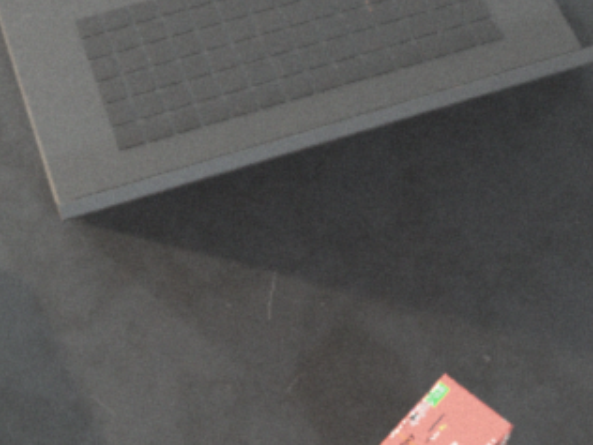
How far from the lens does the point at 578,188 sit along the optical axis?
32.05 inches

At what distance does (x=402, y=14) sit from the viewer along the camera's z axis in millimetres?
871

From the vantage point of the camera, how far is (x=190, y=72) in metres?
0.845

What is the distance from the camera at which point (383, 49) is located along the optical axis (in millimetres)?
856

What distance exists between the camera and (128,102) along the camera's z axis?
833 mm
